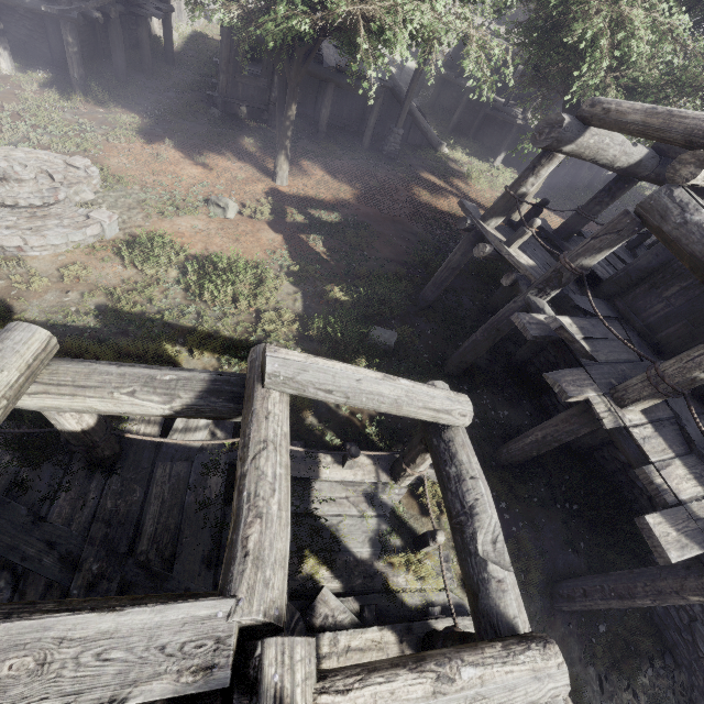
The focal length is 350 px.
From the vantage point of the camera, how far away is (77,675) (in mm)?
1654

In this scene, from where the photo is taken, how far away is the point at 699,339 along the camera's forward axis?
612cm

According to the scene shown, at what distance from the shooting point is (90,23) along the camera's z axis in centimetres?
1494

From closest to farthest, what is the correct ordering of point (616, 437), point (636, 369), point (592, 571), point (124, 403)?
point (124, 403)
point (616, 437)
point (636, 369)
point (592, 571)

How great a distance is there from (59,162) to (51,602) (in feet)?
37.8

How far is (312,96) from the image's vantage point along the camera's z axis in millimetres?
17375

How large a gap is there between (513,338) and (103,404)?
32.9 ft

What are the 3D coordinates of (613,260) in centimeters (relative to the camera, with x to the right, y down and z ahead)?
(678, -239, 914)

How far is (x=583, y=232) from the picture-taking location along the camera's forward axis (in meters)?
9.76

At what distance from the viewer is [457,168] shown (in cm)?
1917

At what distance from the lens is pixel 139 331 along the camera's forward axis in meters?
7.12

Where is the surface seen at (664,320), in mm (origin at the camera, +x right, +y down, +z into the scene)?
(5838, -585, 6566)

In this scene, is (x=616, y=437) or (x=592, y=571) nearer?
(x=616, y=437)

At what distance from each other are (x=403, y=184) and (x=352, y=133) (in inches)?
204

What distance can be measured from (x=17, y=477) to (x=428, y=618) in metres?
5.87

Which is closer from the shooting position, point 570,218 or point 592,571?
point 592,571

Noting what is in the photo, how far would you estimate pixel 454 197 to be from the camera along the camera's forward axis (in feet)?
53.5

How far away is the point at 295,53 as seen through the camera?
896cm

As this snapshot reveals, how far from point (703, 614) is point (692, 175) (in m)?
6.98

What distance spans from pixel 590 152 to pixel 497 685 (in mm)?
8049

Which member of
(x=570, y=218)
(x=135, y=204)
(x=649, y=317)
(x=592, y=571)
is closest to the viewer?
(x=592, y=571)

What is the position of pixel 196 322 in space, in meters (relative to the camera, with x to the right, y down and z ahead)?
(-3.35, -0.63, 7.57)
